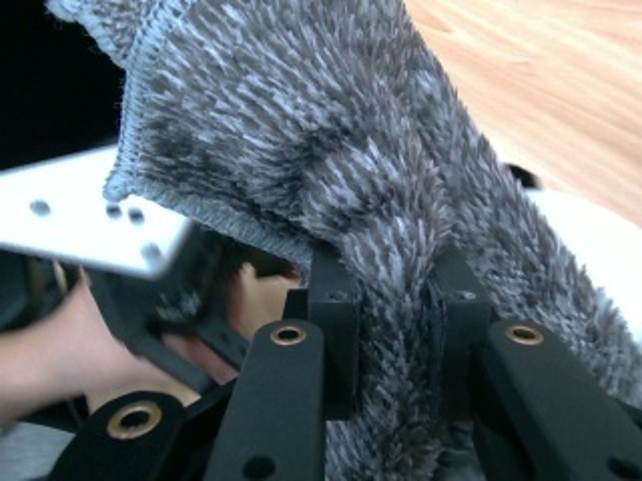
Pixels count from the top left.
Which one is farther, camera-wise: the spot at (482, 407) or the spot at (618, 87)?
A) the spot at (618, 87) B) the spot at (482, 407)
A) the spot at (618, 87)
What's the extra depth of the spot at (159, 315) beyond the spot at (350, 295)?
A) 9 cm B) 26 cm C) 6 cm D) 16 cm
A) 9 cm
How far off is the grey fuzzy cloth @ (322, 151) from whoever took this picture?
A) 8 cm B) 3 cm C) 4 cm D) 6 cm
A) 8 cm
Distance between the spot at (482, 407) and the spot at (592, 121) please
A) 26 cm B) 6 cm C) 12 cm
A) 26 cm
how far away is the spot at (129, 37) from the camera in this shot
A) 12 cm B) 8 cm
B) 8 cm
